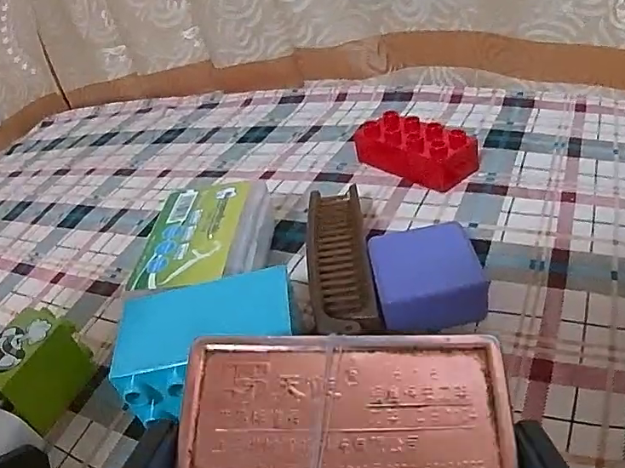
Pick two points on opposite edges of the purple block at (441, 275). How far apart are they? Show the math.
Real size: about 3.9 cm
Edges: (377, 289), (481, 267)
Apparent size = sqrt((481 - 377)^2 + (289 - 267)^2) = 106 px
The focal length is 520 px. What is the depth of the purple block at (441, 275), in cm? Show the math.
Distance = focal length * real size / apparent size = 520 * 3.9 / 106 = 19.1 cm
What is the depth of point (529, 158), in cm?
26.7
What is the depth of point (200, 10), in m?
0.383
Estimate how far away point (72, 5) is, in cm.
41.0
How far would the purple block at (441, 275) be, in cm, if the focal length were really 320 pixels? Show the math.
Distance = focal length * real size / apparent size = 320 * 3.9 / 106 = 11.8 cm
